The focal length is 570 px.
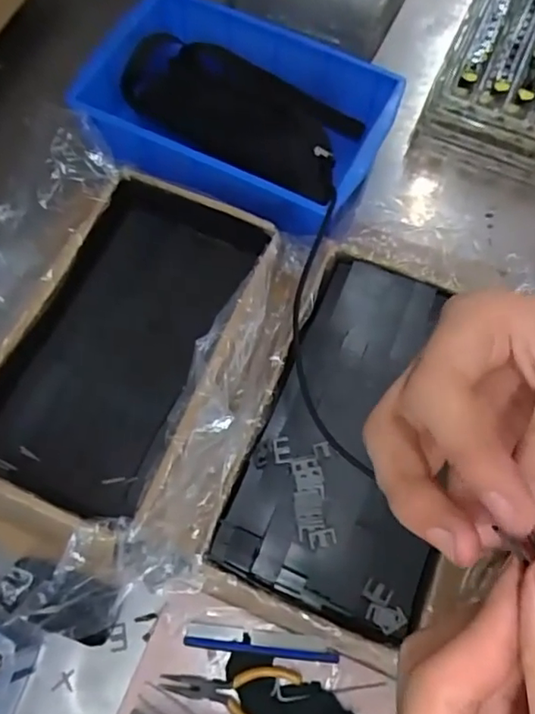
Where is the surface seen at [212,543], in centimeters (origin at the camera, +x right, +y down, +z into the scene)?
(-5.0, 17.1, 52.1)

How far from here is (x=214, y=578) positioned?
0.509 metres

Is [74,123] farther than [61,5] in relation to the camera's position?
No

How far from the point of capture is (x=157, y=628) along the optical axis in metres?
0.539

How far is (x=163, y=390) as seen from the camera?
0.636m

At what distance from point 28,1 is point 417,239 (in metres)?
0.654

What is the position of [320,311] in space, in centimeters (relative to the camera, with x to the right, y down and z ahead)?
(5.7, -4.8, 61.2)

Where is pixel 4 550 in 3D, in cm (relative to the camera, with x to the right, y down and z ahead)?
(-26.6, 19.6, 57.6)

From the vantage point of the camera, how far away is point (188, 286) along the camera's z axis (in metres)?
0.666

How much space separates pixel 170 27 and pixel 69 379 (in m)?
0.515

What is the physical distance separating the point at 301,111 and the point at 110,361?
0.424m

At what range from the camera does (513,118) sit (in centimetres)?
71.0

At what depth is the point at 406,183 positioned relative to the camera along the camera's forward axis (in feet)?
2.527

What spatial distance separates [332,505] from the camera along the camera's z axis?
53.8cm

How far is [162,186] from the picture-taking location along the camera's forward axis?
2.183 ft

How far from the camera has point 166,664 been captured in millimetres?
531

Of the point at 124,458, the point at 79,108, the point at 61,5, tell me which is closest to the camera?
the point at 124,458

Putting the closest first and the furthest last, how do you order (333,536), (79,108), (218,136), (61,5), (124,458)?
(333,536), (124,458), (79,108), (218,136), (61,5)

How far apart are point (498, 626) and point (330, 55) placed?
73.8 centimetres

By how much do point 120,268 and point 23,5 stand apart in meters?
0.468

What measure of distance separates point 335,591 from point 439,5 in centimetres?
94.3

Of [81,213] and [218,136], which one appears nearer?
[81,213]

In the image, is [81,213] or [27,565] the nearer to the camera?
[27,565]
